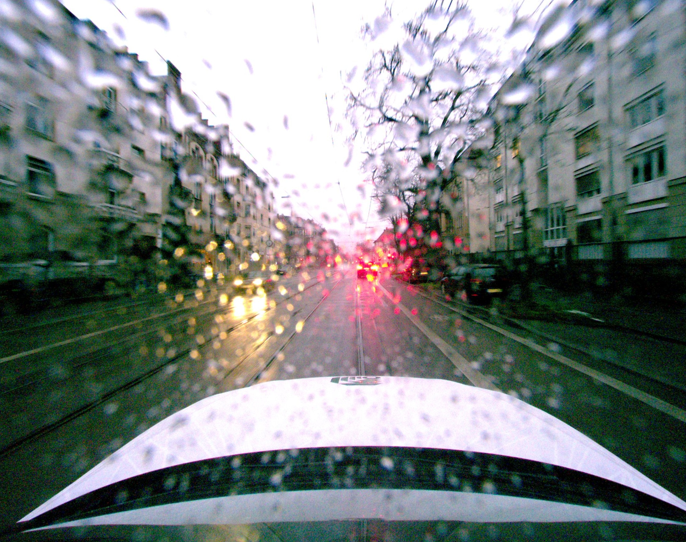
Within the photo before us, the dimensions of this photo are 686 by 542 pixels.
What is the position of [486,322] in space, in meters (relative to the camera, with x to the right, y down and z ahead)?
(3.72, 1.31, 7.87)

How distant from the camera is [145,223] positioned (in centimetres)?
2488

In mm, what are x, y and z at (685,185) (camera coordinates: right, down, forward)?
(15402, -3780, 13203)

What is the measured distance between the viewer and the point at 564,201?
70.3 feet

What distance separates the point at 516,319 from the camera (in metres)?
7.74

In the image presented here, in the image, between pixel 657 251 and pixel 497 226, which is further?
pixel 497 226

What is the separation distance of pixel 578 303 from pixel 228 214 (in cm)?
4035

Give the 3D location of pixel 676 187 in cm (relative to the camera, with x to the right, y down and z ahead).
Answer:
(1539, -382, 1355)

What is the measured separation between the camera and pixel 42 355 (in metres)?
5.78

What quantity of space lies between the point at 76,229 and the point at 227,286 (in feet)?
31.3

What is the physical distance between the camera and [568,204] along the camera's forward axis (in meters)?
20.7

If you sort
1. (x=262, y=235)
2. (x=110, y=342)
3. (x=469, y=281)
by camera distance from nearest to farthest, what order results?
1. (x=110, y=342)
2. (x=469, y=281)
3. (x=262, y=235)

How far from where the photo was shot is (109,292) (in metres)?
15.5

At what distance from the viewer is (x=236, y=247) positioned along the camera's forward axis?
145ft

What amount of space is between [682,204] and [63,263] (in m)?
29.4

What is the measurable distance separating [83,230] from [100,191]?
5405 millimetres

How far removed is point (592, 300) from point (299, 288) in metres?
14.0

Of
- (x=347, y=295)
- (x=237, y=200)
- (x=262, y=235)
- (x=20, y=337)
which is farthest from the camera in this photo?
(x=262, y=235)

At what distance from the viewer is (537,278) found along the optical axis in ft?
49.4

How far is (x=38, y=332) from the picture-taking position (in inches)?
315

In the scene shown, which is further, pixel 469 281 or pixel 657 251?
pixel 657 251

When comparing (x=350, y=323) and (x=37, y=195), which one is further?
(x=37, y=195)

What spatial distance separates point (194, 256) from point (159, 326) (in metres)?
27.3
